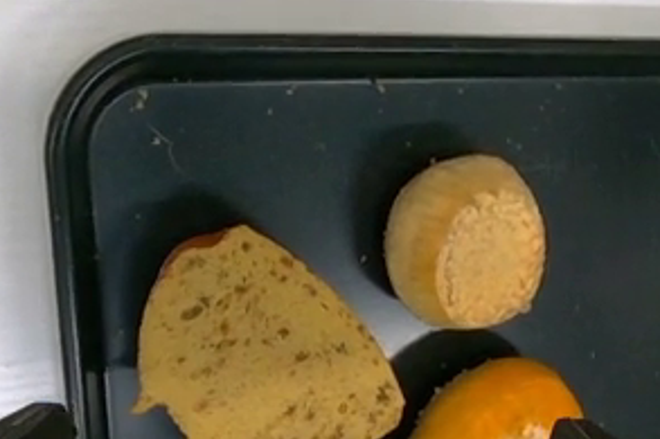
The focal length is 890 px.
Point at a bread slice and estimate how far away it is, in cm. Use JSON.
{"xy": [278, 388], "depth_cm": 32.1}
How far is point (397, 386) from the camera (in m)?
0.341
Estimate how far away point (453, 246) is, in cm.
31.5
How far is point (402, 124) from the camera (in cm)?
33.2
